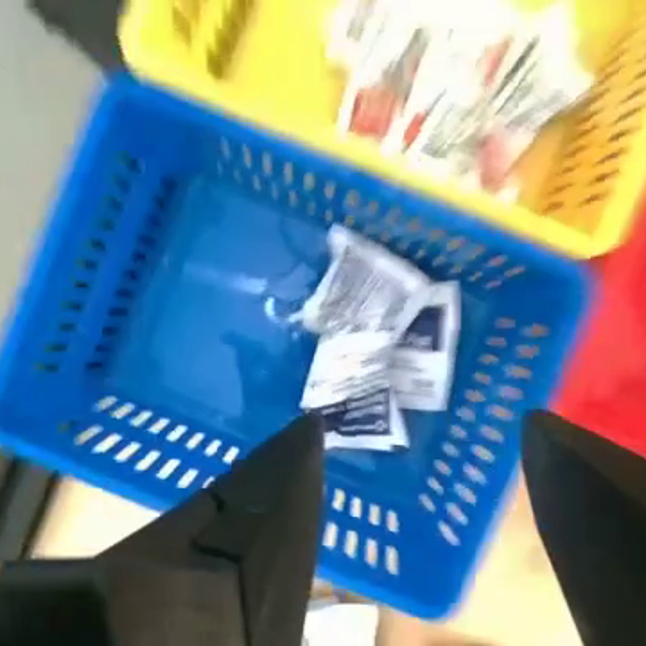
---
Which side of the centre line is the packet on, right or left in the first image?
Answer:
right
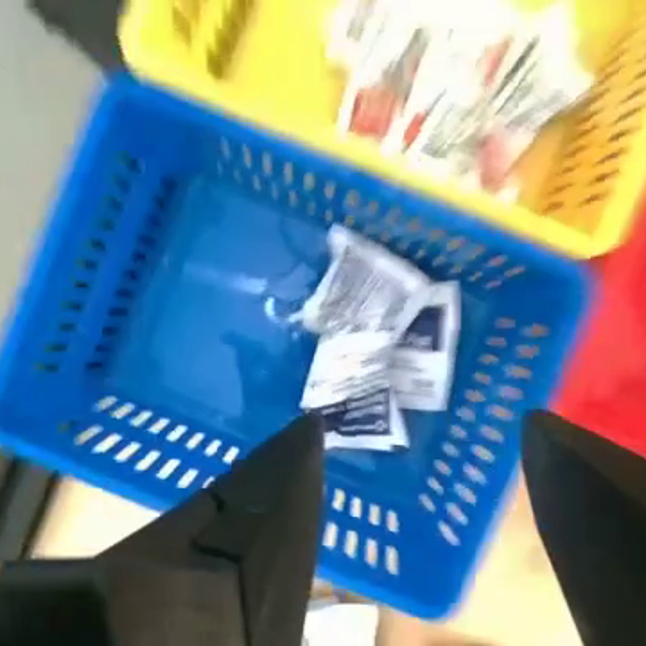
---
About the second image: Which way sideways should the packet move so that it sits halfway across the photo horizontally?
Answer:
left
